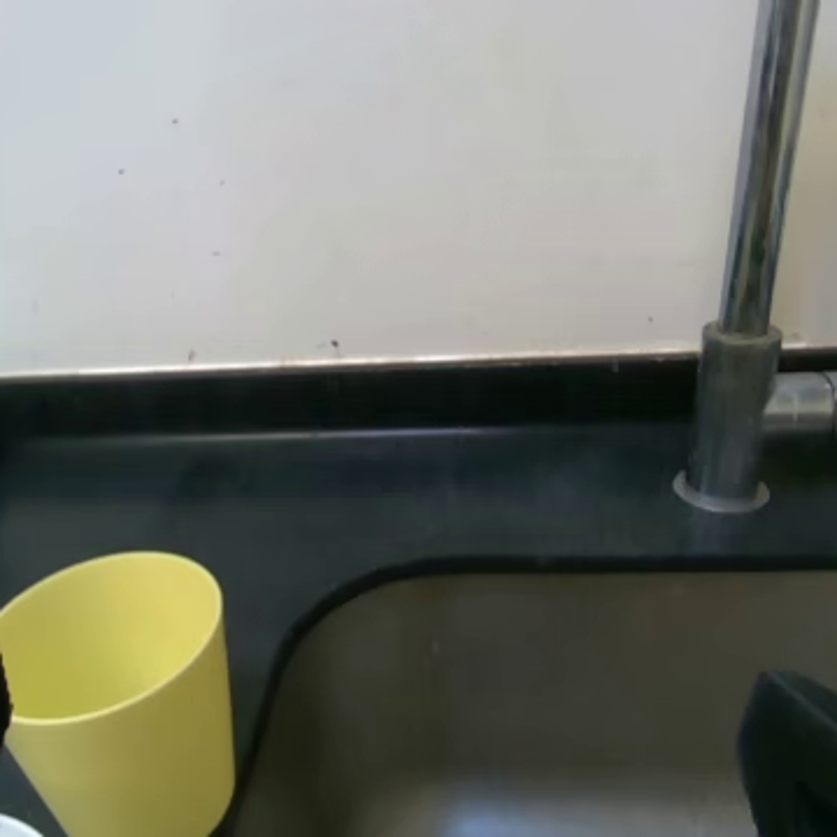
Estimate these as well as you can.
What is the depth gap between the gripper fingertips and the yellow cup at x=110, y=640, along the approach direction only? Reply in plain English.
The fingertips would draw even with the yellow cup at x=110, y=640 after a forward move of 12.5cm.
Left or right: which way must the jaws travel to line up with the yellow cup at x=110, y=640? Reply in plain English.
For alignment with the yellow cup at x=110, y=640, the direction of travel is left.
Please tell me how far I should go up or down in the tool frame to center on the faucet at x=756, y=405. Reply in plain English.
The TCP, moving up or down in the gripper frame to center on the faucet at x=756, y=405, needs to go 9.6cm down.
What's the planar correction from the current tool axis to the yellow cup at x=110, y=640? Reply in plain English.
The sideways and vertical offset from the gripper's axis to the yellow cup at x=110, y=640 is 9.5cm to the left and 12.0cm down.
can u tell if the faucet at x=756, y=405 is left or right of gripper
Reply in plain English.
Horizontally, the faucet at x=756, y=405 is offset from the gripper to the right.
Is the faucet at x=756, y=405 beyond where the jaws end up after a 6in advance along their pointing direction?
Yes.
